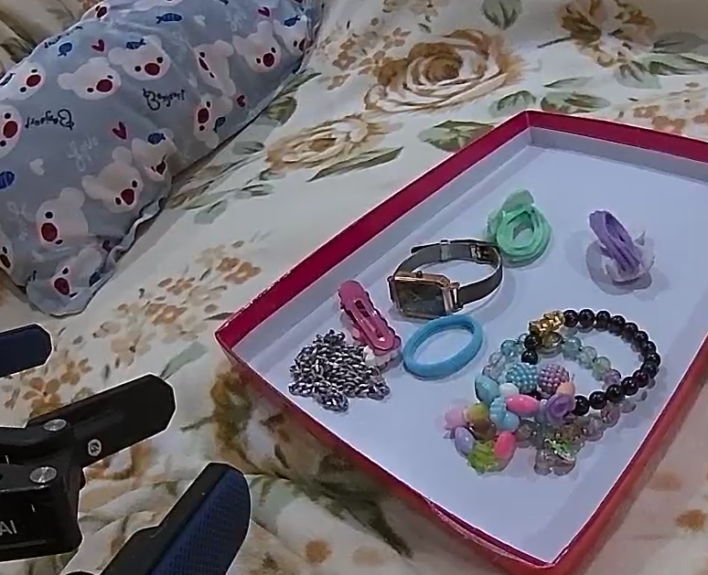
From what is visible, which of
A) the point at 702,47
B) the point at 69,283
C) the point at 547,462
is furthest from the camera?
the point at 69,283

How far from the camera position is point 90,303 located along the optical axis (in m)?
0.522

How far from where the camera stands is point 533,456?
20.7 centimetres

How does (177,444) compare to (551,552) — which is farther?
(177,444)

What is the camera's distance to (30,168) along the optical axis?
1.711 ft

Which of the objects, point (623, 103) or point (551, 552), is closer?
point (551, 552)

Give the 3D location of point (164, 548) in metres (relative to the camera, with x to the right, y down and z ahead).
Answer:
(-0.035, 0.043, 0.086)

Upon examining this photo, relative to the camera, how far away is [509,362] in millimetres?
249

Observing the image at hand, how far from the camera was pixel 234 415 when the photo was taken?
0.295 metres

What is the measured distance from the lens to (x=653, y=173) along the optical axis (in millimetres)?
336

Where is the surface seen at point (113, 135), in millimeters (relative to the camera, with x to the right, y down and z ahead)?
(-275, -166, 575)

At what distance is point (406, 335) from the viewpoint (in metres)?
0.290

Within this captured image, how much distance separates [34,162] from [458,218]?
45.6 cm

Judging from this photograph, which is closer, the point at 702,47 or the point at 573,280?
the point at 573,280

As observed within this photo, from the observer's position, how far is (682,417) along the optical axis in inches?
7.59

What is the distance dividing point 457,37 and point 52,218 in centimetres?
48.3

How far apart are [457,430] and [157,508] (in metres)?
0.151

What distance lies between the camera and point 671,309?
24.1 centimetres

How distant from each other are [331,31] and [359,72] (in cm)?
10.3

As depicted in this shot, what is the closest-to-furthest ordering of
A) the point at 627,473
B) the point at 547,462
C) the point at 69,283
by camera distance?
the point at 627,473 < the point at 547,462 < the point at 69,283

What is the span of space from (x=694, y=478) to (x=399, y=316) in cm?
17.5

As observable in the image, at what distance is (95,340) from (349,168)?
28.4 centimetres

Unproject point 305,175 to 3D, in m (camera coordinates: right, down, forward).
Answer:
(-0.051, -0.111, 0.561)
